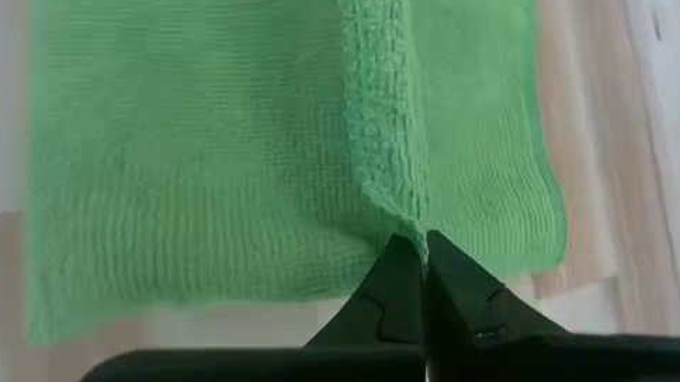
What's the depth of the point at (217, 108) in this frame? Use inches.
5.5 inches
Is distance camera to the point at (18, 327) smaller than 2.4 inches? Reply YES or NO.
NO
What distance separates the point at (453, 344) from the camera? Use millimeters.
72 millimeters
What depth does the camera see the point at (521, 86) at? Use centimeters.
17.1 centimeters
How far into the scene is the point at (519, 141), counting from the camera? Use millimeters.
167 millimeters
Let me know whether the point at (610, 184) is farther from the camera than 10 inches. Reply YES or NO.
NO
